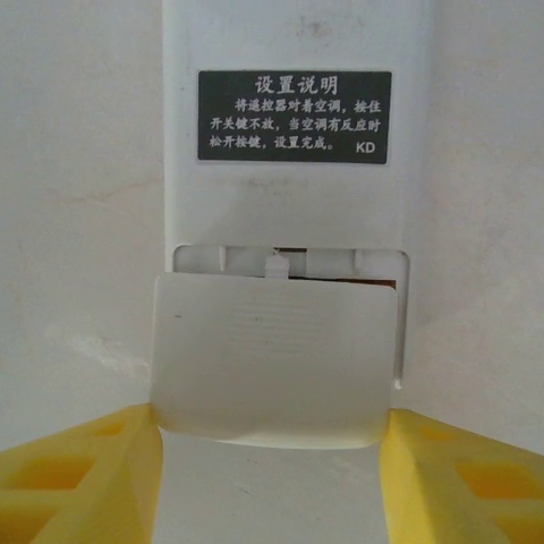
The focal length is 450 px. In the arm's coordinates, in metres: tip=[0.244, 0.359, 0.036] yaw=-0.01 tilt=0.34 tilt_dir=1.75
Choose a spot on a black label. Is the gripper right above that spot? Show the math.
Black label: at (285, 116)
Spot straight below the gripper: (272, 431)
Offset right in the image ≈ 0.001 m
Offset up in the image ≈ 0.064 m
Image right, in the arm's axes = (cos(yaw), sin(yaw)) = (cos(-0.01), sin(-0.01)) = (1.000, -0.010)
Image up, in the arm's axes = (-sin(yaw), cos(yaw)) = (0.010, 1.000)
Move = offset right × image right + offset up × image up = 0.001 × (1.000, -0.010) + 0.064 × (0.010, 1.000) = (0.002, 0.064) m
Goal = tip + move = (0.244, 0.359) + (0.002, 0.064) = (0.246, 0.423) m
Length of the move = √(0.002² + 0.064²) = 0.064 m
Lined up (within 0.02 m)? 0.064 ≥ 0.02, so no
